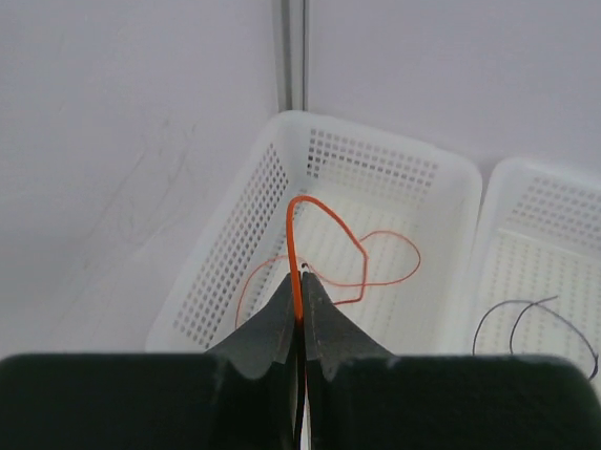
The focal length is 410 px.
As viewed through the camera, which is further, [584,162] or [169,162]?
[584,162]

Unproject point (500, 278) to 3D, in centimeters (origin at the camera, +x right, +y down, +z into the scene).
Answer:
(25.0, 6.7, 50.8)

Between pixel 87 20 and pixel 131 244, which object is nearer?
pixel 87 20

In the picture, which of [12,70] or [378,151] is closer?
[12,70]

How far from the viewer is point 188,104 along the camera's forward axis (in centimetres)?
33.1

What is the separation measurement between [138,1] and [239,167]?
0.242 m

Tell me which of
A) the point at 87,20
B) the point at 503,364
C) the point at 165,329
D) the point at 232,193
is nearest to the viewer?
the point at 503,364

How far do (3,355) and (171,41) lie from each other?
0.222 metres

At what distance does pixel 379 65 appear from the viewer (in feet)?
1.479

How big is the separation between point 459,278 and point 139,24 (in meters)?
0.346

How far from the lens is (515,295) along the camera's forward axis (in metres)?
0.497

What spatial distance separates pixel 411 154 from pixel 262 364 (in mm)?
462

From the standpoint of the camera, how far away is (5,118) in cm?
18.9

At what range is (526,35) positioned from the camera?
1.198 feet

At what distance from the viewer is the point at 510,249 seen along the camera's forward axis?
20.79 inches

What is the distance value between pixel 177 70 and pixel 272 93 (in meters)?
0.207

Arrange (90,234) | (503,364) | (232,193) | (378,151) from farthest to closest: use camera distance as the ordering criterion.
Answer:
(378,151) > (232,193) > (90,234) > (503,364)

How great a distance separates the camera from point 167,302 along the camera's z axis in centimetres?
40.0

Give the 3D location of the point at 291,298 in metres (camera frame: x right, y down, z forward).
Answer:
(-0.002, 0.021, 0.116)

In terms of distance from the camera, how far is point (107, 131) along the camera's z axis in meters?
0.254

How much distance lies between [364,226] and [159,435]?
0.532 metres

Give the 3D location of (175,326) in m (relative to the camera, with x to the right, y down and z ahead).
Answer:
(-0.123, 0.101, 0.406)

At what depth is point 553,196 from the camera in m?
0.487
